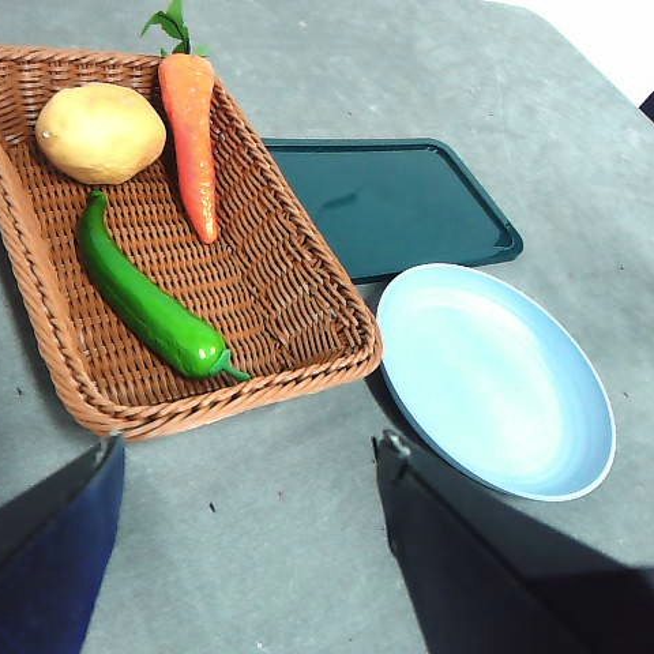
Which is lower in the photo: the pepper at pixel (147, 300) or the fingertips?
The fingertips.

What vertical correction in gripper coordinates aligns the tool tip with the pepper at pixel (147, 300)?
3.7 cm down.

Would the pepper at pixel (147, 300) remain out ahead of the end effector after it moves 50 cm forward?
No.

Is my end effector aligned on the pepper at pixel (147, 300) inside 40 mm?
No.

